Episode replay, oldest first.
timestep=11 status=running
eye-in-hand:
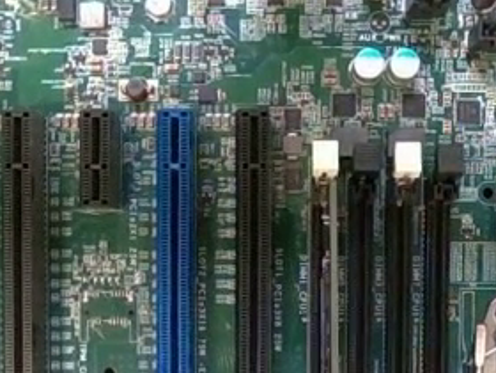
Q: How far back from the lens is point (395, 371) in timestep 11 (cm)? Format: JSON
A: {"answer_cm": 18.1}
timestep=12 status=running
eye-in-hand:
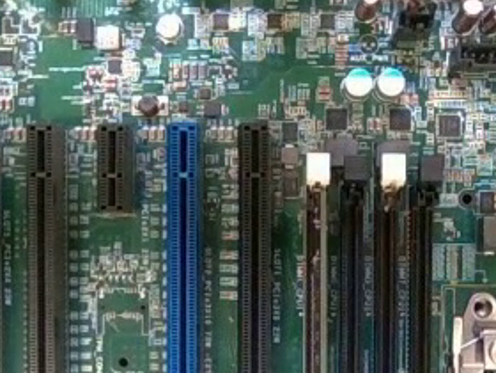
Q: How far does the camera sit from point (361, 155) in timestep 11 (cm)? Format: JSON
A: {"answer_cm": 16.9}
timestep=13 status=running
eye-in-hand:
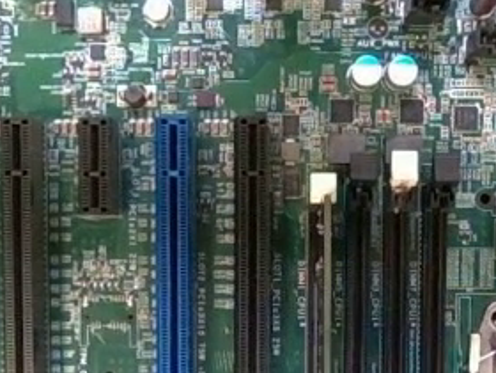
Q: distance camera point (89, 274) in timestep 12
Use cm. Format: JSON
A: {"answer_cm": 21.0}
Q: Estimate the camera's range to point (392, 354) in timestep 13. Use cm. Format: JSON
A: {"answer_cm": 18.3}
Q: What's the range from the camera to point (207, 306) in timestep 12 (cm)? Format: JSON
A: {"answer_cm": 20.7}
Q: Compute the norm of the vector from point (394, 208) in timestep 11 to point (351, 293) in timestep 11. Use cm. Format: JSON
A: {"answer_cm": 2.5}
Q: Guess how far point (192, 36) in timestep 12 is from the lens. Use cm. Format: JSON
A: {"answer_cm": 21.5}
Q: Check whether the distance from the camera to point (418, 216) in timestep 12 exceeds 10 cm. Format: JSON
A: {"answer": true}
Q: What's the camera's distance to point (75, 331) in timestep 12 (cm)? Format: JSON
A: {"answer_cm": 20.9}
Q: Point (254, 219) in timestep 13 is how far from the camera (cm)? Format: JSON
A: {"answer_cm": 18.6}
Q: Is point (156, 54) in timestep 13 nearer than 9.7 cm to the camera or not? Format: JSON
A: {"answer": false}
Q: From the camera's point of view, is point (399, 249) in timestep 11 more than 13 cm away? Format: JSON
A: {"answer": true}
